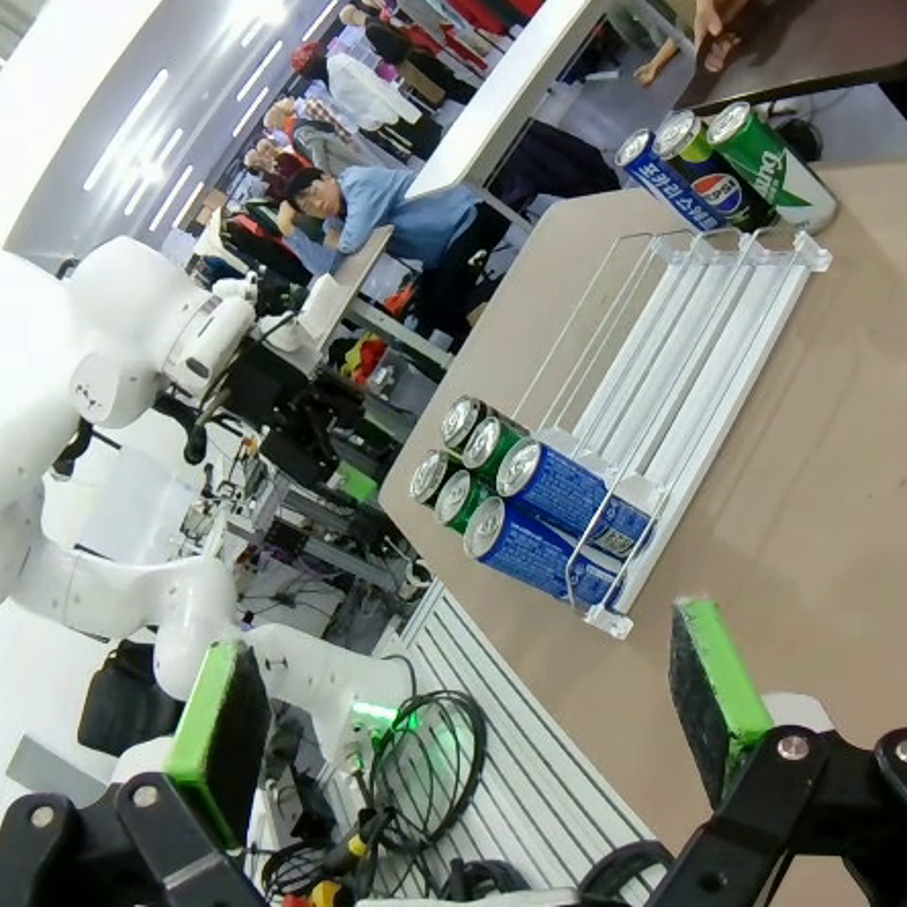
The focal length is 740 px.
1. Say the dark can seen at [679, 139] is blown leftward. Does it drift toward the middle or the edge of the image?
the middle
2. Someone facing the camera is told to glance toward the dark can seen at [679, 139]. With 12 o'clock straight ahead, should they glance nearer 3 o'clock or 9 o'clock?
9 o'clock
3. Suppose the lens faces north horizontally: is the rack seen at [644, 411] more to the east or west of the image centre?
east
